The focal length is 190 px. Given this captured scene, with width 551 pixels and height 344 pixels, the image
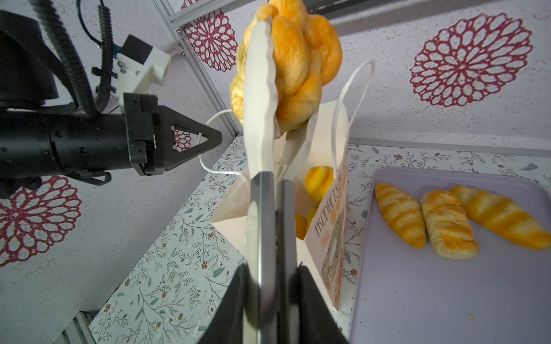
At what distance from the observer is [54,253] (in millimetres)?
483

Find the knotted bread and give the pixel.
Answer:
(298,65)

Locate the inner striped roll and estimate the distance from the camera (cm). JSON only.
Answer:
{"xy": [399, 214], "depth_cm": 36.5}

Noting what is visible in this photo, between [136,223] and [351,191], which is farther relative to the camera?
[136,223]

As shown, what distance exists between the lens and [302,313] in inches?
2.50

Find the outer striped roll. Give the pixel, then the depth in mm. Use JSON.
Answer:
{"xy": [501, 218], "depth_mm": 315}

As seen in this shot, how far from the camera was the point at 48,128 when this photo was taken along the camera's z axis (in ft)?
0.537

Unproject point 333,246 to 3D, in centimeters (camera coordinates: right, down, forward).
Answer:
(7.3, 9.0, 23.5)

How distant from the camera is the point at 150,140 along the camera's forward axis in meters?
0.185

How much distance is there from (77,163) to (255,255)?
20.4 centimetres

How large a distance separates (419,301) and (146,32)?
891 millimetres

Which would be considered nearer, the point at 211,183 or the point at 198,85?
the point at 211,183

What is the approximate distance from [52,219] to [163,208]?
0.870ft

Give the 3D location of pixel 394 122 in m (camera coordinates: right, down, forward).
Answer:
(0.330, -0.115, 0.526)

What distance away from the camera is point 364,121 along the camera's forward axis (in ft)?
1.850

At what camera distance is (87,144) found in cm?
17.6

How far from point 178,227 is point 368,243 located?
0.545 meters

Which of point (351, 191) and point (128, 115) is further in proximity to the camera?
point (351, 191)

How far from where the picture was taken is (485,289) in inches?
11.49

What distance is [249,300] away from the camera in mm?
69
